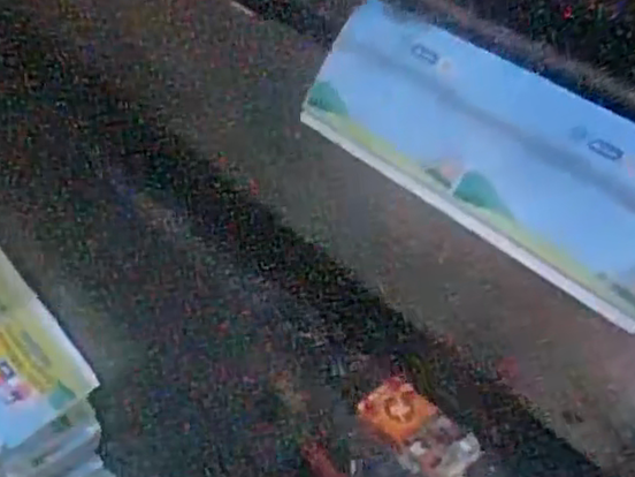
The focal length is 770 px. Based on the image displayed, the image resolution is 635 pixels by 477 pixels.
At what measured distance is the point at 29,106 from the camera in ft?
2.824

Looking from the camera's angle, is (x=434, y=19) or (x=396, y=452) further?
(x=396, y=452)

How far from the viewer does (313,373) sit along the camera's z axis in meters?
0.718

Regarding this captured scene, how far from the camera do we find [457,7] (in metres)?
0.575

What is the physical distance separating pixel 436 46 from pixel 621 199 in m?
0.176

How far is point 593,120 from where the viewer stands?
1.718ft

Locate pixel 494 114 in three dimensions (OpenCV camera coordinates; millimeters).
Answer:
(128, -90, 559)

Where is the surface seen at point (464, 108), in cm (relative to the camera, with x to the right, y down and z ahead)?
(10.9, -9.6, 57.1)

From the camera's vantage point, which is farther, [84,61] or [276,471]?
[84,61]

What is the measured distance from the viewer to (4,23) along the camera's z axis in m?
0.834

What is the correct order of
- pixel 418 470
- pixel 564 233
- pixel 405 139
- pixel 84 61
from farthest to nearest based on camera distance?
pixel 84 61
pixel 418 470
pixel 405 139
pixel 564 233

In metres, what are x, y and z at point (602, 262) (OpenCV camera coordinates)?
(0.187, 0.015, 0.515)

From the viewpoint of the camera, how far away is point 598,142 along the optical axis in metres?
0.521

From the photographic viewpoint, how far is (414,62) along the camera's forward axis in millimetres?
590

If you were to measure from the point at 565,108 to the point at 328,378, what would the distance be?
32.3 centimetres

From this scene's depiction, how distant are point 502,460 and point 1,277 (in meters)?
0.625

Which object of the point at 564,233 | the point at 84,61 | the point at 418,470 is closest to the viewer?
the point at 564,233

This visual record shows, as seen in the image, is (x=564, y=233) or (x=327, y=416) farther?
(x=327, y=416)

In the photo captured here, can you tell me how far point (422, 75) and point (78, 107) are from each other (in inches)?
16.50

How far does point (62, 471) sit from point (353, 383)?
44.8 centimetres

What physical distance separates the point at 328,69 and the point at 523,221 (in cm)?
20.0

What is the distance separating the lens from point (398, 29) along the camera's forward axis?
1.958ft

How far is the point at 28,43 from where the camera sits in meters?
0.830
